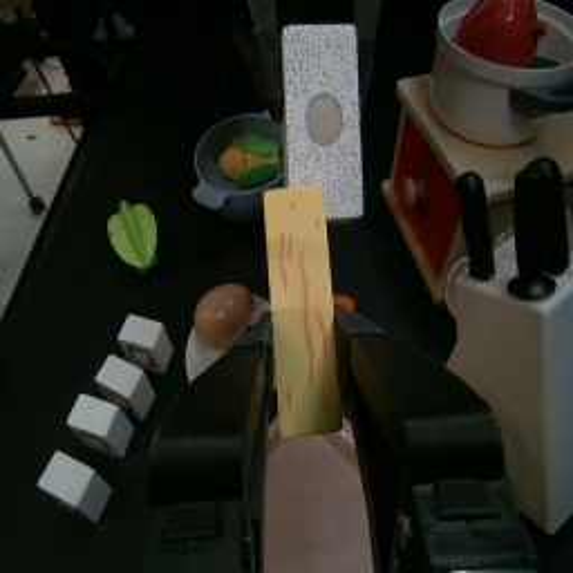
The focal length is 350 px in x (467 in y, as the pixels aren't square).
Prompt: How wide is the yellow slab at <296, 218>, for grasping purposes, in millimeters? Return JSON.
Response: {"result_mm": 22}

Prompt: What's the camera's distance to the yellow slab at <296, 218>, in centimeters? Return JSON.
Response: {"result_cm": 13.2}

